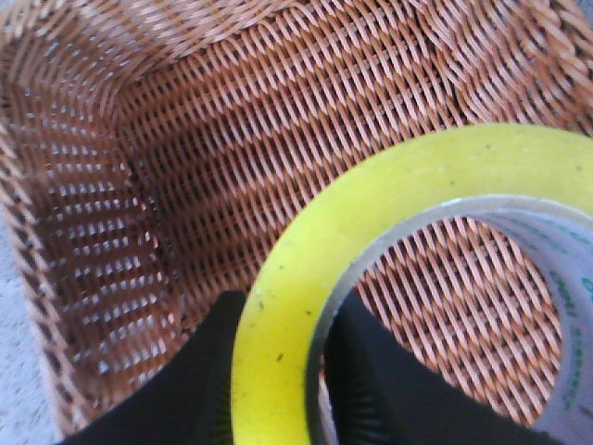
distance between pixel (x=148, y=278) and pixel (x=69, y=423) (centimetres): 7.5
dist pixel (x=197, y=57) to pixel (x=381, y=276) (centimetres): 16.0
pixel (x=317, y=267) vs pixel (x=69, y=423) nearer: pixel (x=317, y=267)
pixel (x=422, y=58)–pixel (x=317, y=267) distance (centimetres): 18.3
